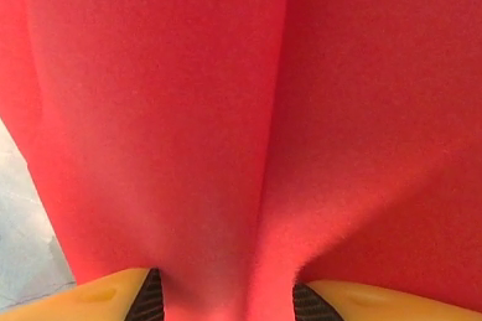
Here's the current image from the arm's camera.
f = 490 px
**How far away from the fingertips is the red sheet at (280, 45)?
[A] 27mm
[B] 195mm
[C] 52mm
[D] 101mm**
[C]

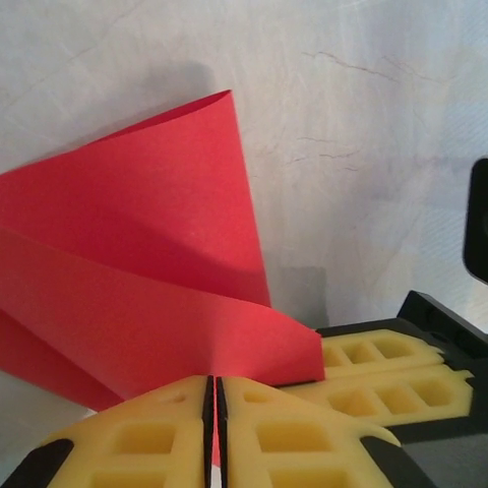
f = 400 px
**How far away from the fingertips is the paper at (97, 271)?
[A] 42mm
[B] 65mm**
[A]

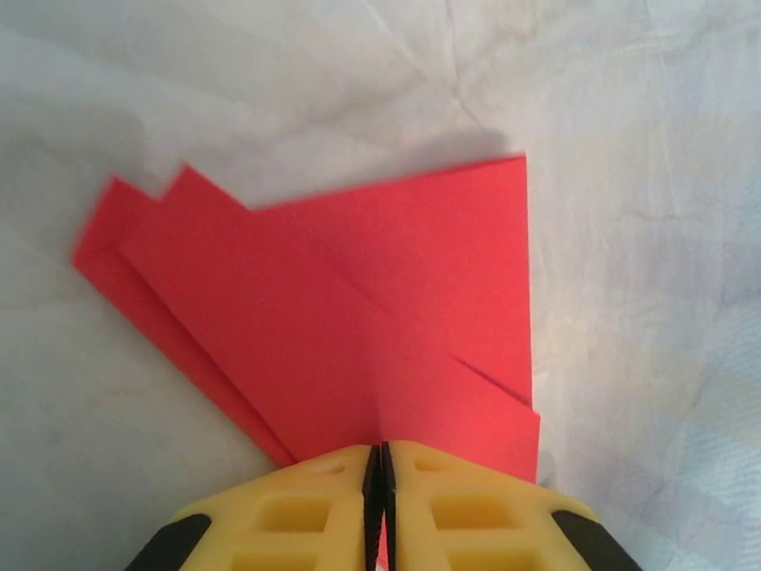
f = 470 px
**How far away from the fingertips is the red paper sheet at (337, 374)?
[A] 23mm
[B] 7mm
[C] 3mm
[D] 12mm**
[A]

